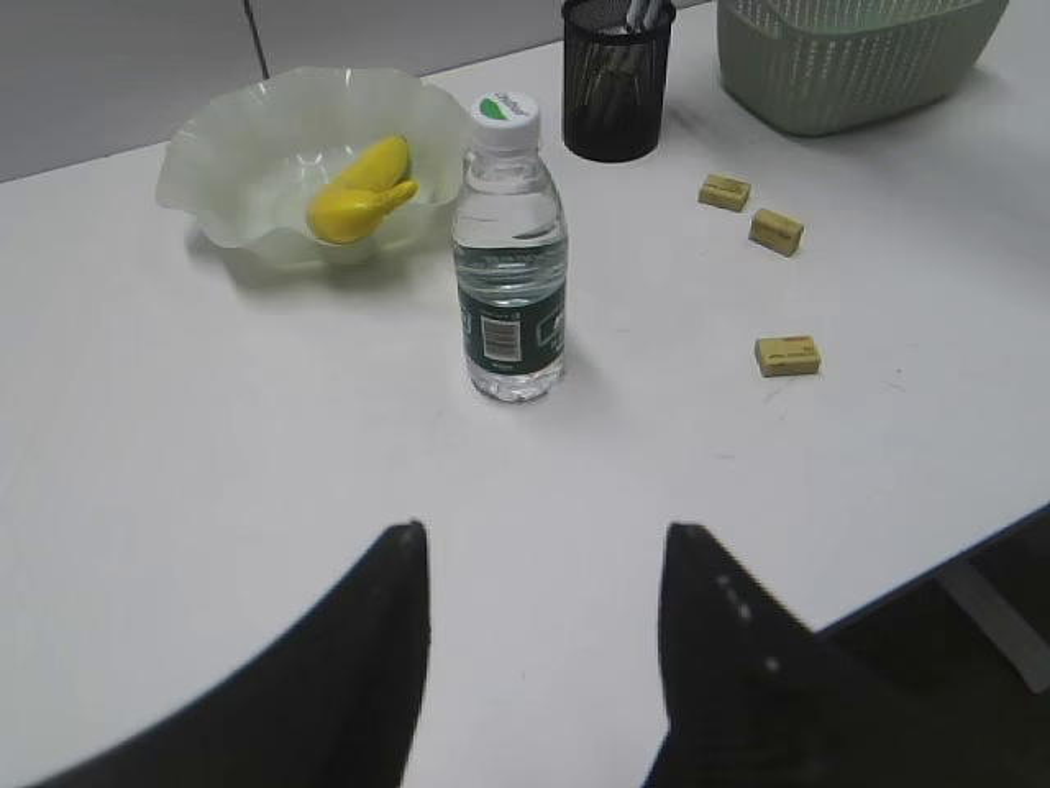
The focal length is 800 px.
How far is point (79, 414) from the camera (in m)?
0.466
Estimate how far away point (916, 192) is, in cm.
59.0
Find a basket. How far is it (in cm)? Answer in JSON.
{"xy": [817, 66], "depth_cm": 58.4}
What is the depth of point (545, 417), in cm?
45.7
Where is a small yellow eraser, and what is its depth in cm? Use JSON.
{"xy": [789, 353], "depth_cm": 47.1}
